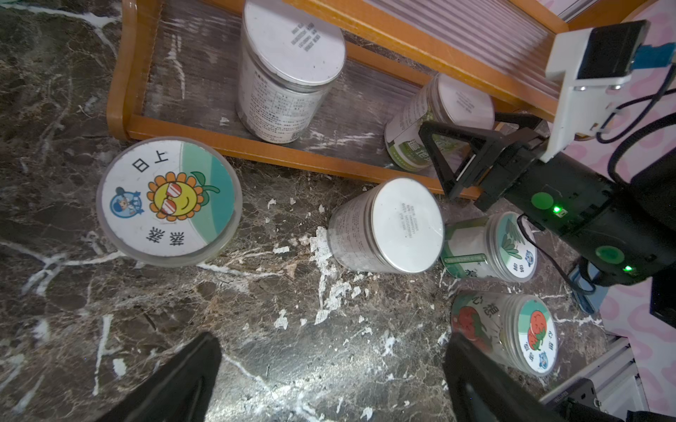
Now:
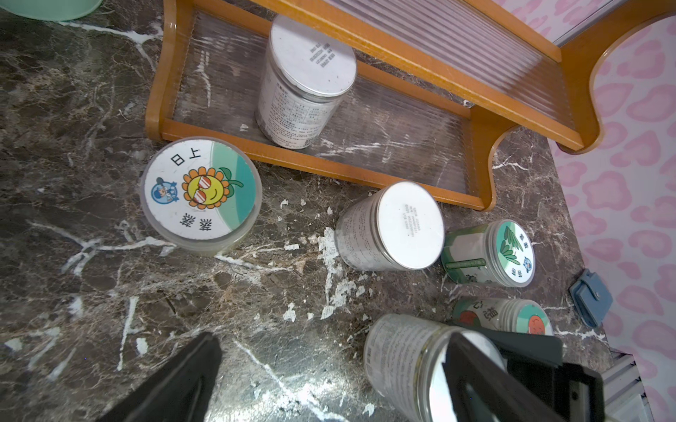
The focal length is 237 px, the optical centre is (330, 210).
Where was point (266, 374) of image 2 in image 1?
[258, 386]
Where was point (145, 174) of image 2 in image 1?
[102, 184]
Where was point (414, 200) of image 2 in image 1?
[412, 198]
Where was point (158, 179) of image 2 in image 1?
[118, 190]
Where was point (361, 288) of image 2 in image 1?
[357, 289]
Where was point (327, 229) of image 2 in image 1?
[320, 228]
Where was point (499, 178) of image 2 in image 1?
hidden
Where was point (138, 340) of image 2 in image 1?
[115, 361]
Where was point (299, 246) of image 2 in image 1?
[289, 248]
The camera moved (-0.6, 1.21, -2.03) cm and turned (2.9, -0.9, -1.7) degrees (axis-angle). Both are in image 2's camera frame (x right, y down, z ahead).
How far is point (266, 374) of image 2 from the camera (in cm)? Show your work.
Same point in image 1: (258, 386)
Lens distortion: small, but non-square pixels can throw off triangulation
Depth by eye ≈ 24.3 cm
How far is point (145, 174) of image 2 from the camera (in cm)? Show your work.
Same point in image 1: (102, 184)
Lens distortion: small
With the camera's turn undone = (102, 184) rotated by (-2.9, 0.9, 1.7) degrees = (111, 190)
Shift in x = 111 - 145 = -34 px
Pixels from centre = 111 - 330 = -219 px
Depth = (focal length · move right - pixels from centre · move ahead) / shift = (237 · (-0.6) - (-219) · (-2.03)) / (-34) = (-142.2 - 444.57) / (-34) = -586.77 / (-34) = 17.3 cm
